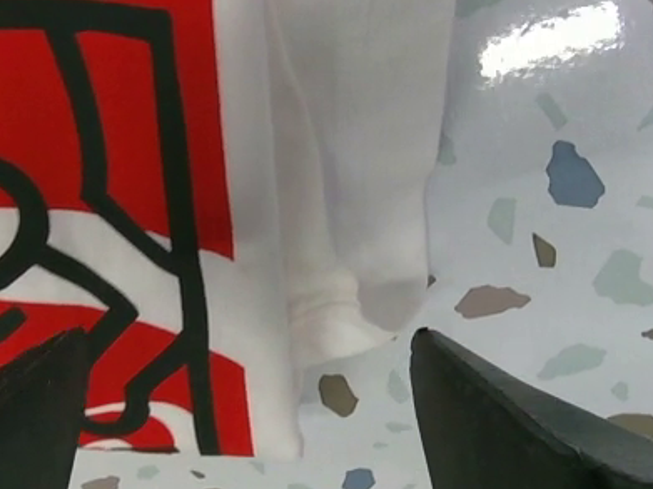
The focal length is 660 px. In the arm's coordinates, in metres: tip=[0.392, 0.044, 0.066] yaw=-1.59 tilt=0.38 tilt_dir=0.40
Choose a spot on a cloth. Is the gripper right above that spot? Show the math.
Cloth: pixel (119, 97)
Going straight down, the gripper lands at: (262, 294)
Offset right in the picture ≈ -0.031 m
Offset up in the picture ≈ 0.050 m
Picture right, in the arm's axes = (cos(yaw), sin(yaw)) = (cos(-1.59), sin(-1.59)) = (-0.019, -1.000)
Picture up, in the arm's axes = (-sin(yaw), cos(yaw)) = (1.000, -0.019)
Move = offset right · picture right + offset up · picture up = -0.031 · (-0.019, -1.000) + 0.050 · (1.000, -0.019) = (0.051, 0.030) m
Goal = tip + move = (0.392, 0.044) + (0.051, 0.030) = (0.443, 0.074) m
Length of the move = √(0.051² + 0.030²) = 0.059 m
Lined up (within 0.02 m)? 0.059 ≥ 0.02, so no
